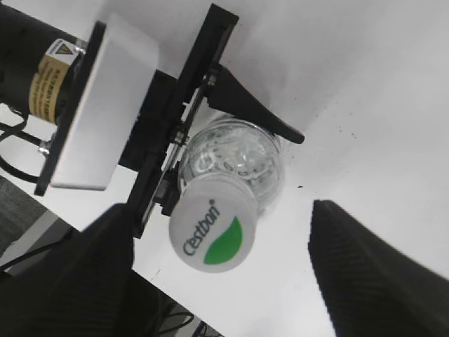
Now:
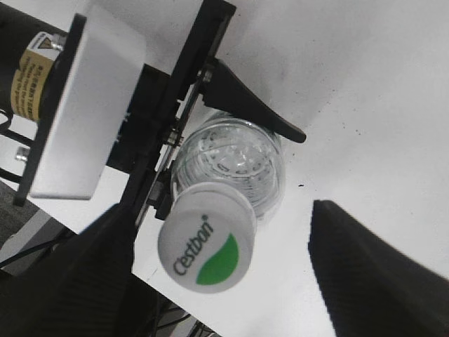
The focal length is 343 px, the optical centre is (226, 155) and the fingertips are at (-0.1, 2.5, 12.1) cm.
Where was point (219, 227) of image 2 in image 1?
[225, 211]
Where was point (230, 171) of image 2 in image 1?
[233, 171]
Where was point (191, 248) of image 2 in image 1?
[199, 230]
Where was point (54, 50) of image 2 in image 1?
[70, 55]
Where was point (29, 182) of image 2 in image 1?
[50, 173]
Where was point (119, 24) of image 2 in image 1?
[136, 31]
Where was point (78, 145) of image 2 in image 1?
[97, 139]
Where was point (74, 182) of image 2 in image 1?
[92, 173]
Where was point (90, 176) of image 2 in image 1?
[106, 167]
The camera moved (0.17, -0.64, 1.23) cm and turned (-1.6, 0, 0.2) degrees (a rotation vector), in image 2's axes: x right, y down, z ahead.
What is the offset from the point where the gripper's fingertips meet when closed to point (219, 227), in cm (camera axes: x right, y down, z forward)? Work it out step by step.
Same point in image 1: (225, 211)
Lens distortion: small
Corrected for the turn = (225, 211) rotated by (1.6, 0, -0.2) degrees = (225, 201)
Disparity in y = 201 - 227 = -26 px
Pixels from centre = 201 - 155 = 46 px
Depth = (focal length * move down - pixels from centre * move ahead) / disparity = (343 * (-0.64) - 46 * 1.23) / (-26) = (-219.52 - 56.58) / (-26) = -276.1 / (-26) = 10.6 cm
Right of the camera = (x - centre x) * depth / focal length = (219 - 226) * 10.6 / 343 = -0.2 cm
Down from the camera = (y - centre y) * depth / focal length = (227 - 155) * 10.6 / 343 = 2.2 cm
From the fingertips = (right, down, depth) - fingertips = (-0.2, 2.2, 10.6) - (-0.1, 2.5, 12.1) = (-0.1, -0.3, -1.5) cm
Between the fingers? yes
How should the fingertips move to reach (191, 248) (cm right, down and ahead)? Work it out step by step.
Same point in image 1: (199, 230)
Lens distortion: small
Corrected for the turn = (199, 230) rotated by (1.6, 0, -0.2) degrees = (199, 220)
Disparity in y = 220 - 248 = -28 px
Pixels from centre = 220 - 155 = 65 px
Depth = (focal length * move down - pixels from centre * move ahead) / disparity = (343 * (-0.64) - 65 * 1.23) / (-28) = (-219.52 - 79.95) / (-28) = -299.47 / (-28) = 10.7 cm
Right of the camera = (x - centre x) * depth / focal length = (191 - 226) * 10.7 / 343 = -1.1 cm
Down from the camera = (y - centre y) * depth / focal length = (248 - 155) * 10.7 / 343 = 2.9 cm
From the fingertips = (right, down, depth) - fingertips = (-1.1, 2.9, 10.7) - (-0.1, 2.5, 12.1) = (-1.0, 0.4, -1.4) cm
Between the fingers? yes
